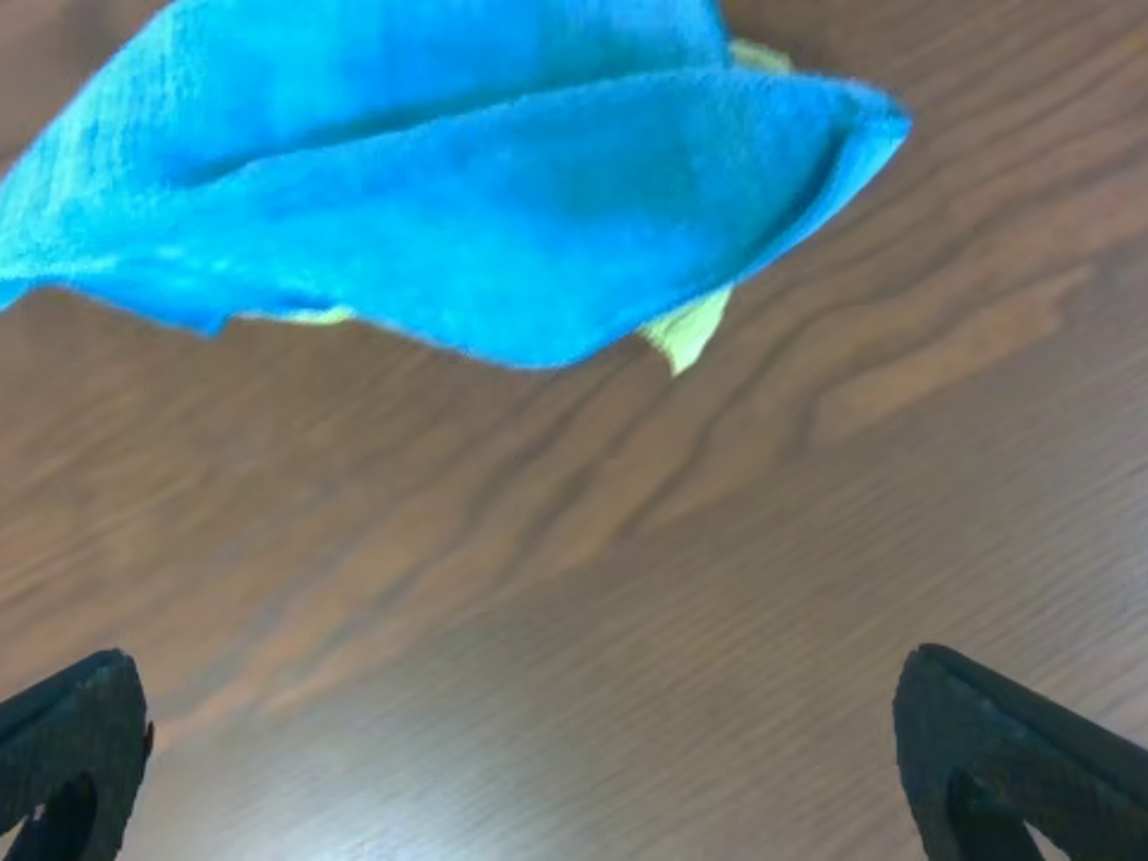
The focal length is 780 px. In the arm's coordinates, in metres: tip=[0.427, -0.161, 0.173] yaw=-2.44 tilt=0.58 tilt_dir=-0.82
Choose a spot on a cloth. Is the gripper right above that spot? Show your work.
Cloth: pixel (496, 171)
Where the gripper would land: (525, 603)
Gap right in the picture ≈ -0.009 m
Gap up in the picture ≈ 0.136 m
Picture right, in the arm's axes = (cos(yaw), sin(yaw)) = (cos(-2.44), sin(-2.44)) = (-0.764, -0.645)
Picture up, in the arm's axes = (-sin(yaw), cos(yaw)) = (0.645, -0.764)
Move = gap right * picture right + gap up * picture up = -0.009 * (-0.764, -0.645) + 0.136 * (0.645, -0.764) = (0.095, -0.098) m
Target = tip + move = (0.427, -0.161) + (0.095, -0.098) = (0.522, -0.259) m
Length of the move = sqrt(0.095^2 + (-0.098)^2) = 0.136 m
Lined up (within 0.02 m)? 0.136 >= 0.02, so no
